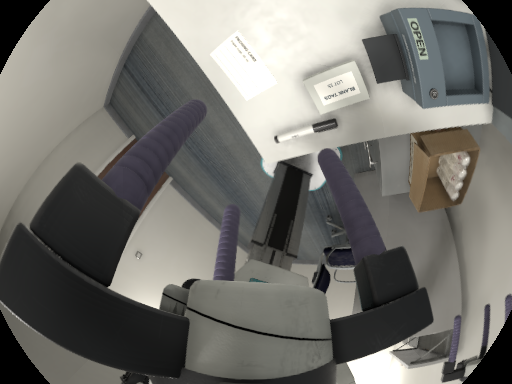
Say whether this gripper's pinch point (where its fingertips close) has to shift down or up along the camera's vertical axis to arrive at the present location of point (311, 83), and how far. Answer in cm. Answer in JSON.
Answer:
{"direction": "up", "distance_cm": 15.2}

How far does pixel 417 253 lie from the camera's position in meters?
0.61

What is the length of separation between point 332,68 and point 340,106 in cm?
6.8

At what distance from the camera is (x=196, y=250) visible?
248.8cm

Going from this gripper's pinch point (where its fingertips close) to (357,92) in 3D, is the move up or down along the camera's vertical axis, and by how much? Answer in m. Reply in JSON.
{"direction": "up", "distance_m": 0.136}

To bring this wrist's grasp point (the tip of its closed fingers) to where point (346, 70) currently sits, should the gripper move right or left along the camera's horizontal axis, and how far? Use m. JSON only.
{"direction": "right", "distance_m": 0.143}

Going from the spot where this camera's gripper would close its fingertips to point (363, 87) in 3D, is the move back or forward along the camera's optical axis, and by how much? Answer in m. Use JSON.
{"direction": "forward", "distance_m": 0.060}

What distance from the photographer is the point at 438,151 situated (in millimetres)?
269

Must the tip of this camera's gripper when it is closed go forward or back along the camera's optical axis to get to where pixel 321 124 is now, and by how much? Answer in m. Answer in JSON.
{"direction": "forward", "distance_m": 0.146}

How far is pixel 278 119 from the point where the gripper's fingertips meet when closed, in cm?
22.6

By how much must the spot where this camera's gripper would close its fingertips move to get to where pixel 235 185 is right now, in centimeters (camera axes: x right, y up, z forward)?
(-23.6, 5.0, 182.4)

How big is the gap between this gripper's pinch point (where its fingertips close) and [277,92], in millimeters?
217

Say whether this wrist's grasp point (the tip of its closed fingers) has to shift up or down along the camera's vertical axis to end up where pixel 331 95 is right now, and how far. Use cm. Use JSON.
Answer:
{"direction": "up", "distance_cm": 13.5}

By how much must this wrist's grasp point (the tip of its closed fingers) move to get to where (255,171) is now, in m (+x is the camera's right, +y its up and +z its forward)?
(-0.002, 0.179, 1.548)

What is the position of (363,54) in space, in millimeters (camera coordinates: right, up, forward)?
(173, 221, 169)

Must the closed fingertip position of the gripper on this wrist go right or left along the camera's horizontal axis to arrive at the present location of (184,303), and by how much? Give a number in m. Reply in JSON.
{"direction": "left", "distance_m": 0.024}

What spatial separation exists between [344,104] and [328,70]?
0.212 feet

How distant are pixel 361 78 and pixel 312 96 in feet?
0.30

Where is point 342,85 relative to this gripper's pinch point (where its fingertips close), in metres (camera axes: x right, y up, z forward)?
(0.142, 0.146, 0.073)

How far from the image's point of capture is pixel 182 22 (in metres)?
0.19
